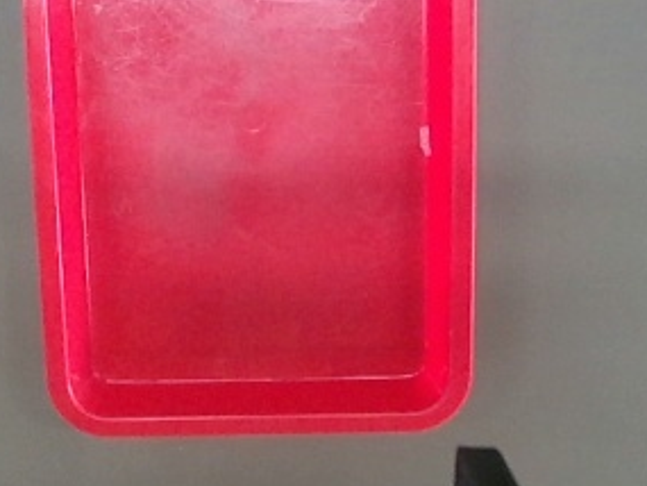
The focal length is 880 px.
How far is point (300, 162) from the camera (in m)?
0.557
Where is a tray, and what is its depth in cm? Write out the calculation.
Location: (250, 57)
Opposite edges: (34, 164), (472, 155)
Span in the image = sqrt((472 - 34)^2 + (164 - 155)^2) = 438 px
Physical span: about 26.4 cm
Depth = focal length * physical span / span in the image = 880 * 26.4 / 438 = 53.0 cm
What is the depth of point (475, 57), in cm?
54.5
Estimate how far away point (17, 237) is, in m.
0.568
